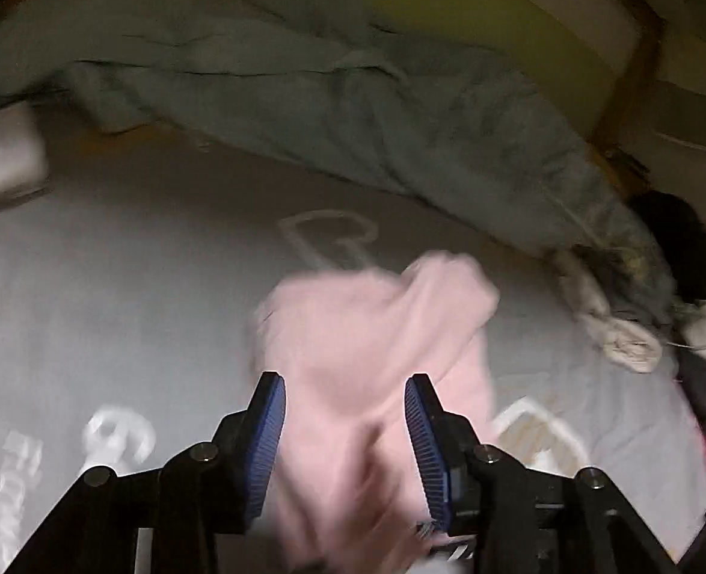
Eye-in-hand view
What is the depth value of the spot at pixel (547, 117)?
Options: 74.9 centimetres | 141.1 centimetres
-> 74.9 centimetres
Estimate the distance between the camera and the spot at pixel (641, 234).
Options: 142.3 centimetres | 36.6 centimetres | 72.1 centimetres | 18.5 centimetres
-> 72.1 centimetres
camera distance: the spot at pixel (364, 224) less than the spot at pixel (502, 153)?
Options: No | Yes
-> Yes
